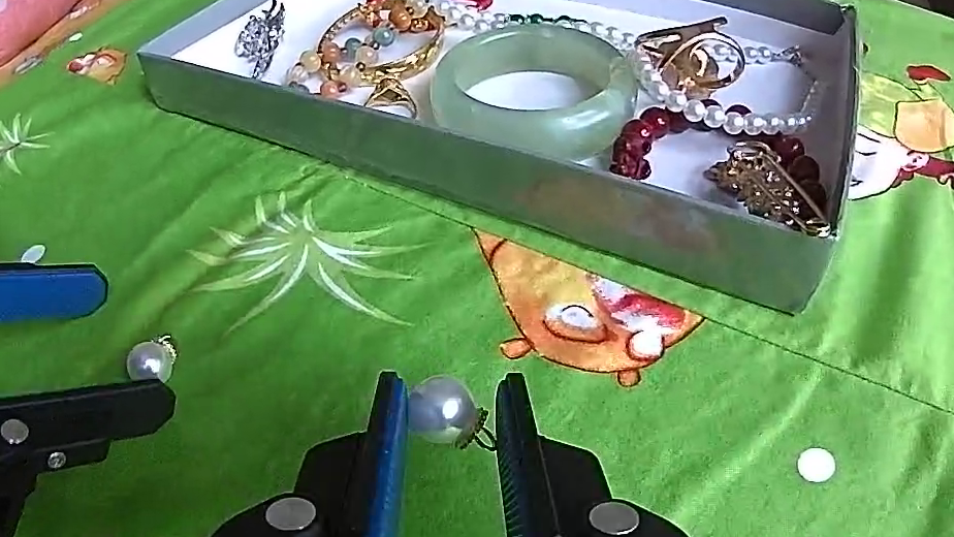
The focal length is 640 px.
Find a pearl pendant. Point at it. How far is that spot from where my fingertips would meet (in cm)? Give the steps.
Where the fingertips would meet: pixel (454, 416), depth ~ 12.9 cm
Pearl pendant: pixel (446, 412), depth ~ 12.4 cm
Ahead = object depth - fingertip depth = 12.4 - 12.9 = -0.5 cm
Right of the fingertips ~ -0.2 cm
Down from the fingertips ~ -0.2 cm
Distance = sqrt(ahead**2 + right**2 + down**2) = sqrt((-0.5)**2 + (-0.2)**2 + (-0.2)**2) = 0.6 cm
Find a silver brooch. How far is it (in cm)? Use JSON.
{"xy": [263, 30], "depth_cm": 30.3}
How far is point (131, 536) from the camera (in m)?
0.136
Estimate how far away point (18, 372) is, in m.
0.178
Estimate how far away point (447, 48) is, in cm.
28.9
